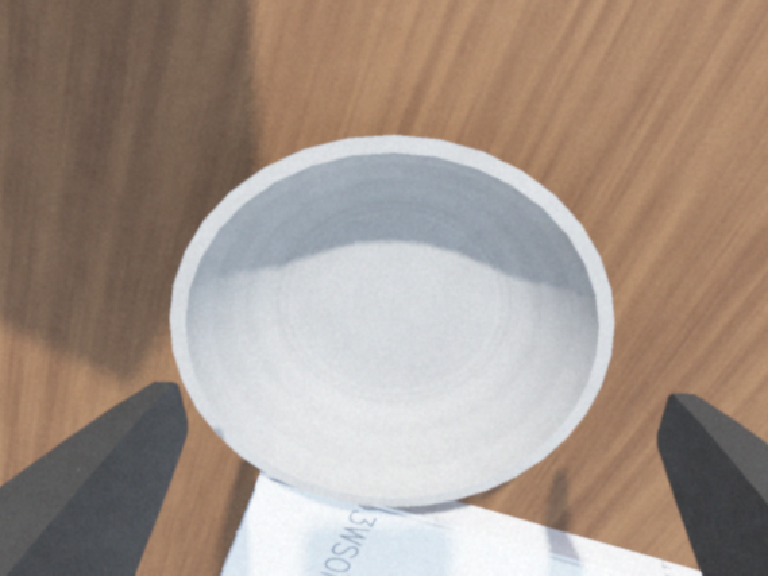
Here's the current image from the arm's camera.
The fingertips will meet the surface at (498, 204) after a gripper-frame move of 15 millimetres to the right, 26 millimetres up and 30 millimetres forward.
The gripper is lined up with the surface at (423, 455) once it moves 1 millimetre to the right and 39 millimetres down.
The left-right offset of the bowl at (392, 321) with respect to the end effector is 7 millimetres to the left.
